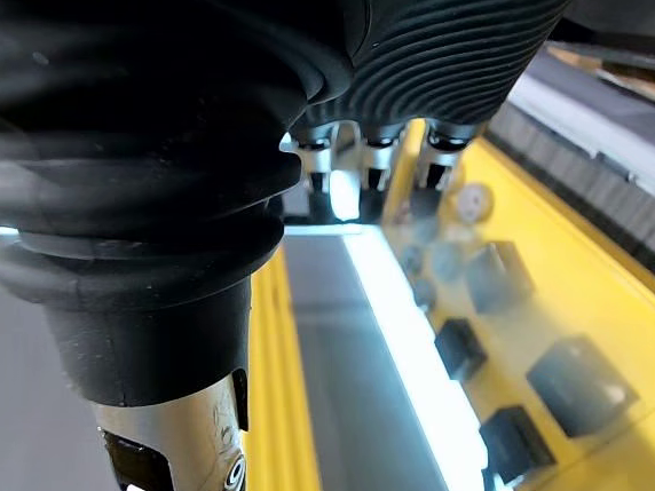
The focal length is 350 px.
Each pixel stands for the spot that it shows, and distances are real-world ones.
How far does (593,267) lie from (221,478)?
58.8 centimetres

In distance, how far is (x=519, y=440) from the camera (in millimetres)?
611

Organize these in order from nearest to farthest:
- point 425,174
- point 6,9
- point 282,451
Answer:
point 6,9 < point 425,174 < point 282,451

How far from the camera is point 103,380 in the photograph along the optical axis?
0.212ft

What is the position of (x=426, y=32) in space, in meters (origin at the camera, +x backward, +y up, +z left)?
(-0.078, 0.046, -0.022)

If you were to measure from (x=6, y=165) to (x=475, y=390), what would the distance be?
831 millimetres

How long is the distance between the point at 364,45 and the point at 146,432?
0.093 metres

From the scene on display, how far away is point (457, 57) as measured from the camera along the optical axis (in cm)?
8.5

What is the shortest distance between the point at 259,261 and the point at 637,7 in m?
0.229

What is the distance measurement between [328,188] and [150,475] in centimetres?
13.2

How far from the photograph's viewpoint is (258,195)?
0.062m

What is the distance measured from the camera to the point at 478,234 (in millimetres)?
730

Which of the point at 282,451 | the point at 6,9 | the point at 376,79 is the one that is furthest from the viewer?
the point at 282,451

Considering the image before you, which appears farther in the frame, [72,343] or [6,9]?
[72,343]

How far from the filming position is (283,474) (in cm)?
26.8

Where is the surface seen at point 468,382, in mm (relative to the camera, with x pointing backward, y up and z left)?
(-749, -300, -307)

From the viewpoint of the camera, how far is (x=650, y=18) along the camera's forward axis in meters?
0.164

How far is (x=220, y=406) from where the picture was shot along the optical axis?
79 mm

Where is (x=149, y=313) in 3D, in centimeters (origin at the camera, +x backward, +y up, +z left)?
(-6.0, -1.2, 3.1)

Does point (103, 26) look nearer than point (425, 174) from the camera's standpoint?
Yes

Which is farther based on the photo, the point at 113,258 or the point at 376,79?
the point at 376,79

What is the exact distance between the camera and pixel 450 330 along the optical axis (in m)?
0.809
